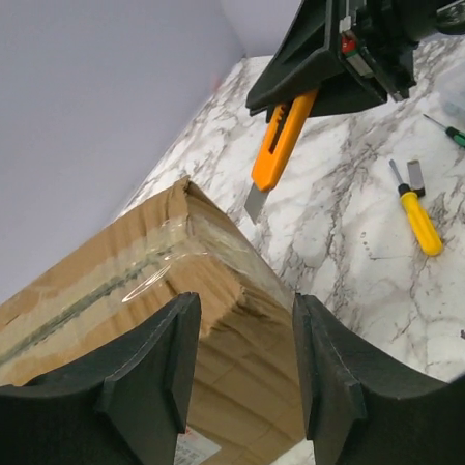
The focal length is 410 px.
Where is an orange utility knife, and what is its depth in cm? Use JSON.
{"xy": [289, 116], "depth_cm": 27.7}
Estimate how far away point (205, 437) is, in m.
0.291
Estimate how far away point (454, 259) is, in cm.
40.2
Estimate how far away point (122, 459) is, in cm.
7.5
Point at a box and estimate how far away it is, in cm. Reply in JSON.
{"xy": [174, 245], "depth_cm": 26.2}
